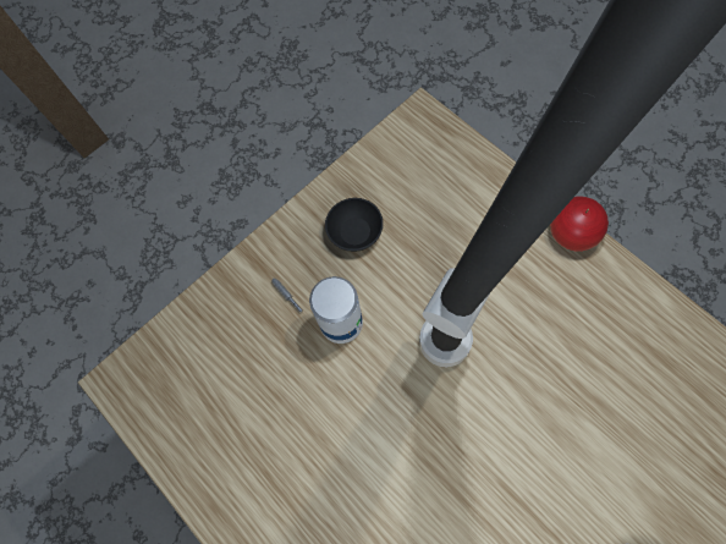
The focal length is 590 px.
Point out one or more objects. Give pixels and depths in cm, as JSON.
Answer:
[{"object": "bowl", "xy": [353, 224], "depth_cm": 96.5}, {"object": "can", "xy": [336, 309], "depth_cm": 79.2}]

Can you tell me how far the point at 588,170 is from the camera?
34.0 cm

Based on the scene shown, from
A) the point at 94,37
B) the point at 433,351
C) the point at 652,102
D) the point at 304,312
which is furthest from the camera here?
the point at 94,37

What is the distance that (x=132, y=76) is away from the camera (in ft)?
6.575

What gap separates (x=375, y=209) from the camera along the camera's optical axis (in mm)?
944

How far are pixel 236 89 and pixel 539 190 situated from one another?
1760 mm

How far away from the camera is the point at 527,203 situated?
393 mm

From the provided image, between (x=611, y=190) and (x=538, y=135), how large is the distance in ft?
5.080

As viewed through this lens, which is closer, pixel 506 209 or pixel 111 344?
pixel 506 209

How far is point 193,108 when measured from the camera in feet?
6.374

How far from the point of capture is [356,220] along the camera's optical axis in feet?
3.173

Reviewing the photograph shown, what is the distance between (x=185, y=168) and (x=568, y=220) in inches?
52.60

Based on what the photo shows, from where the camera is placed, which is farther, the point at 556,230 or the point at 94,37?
the point at 94,37

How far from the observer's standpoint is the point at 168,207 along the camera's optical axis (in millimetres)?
1817

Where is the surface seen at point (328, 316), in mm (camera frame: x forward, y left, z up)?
(789, 46, -59)

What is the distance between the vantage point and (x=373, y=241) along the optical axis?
922 millimetres

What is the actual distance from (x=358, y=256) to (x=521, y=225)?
540 mm

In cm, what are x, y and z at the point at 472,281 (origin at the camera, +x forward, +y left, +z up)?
(56.3, -10.4, -0.9)
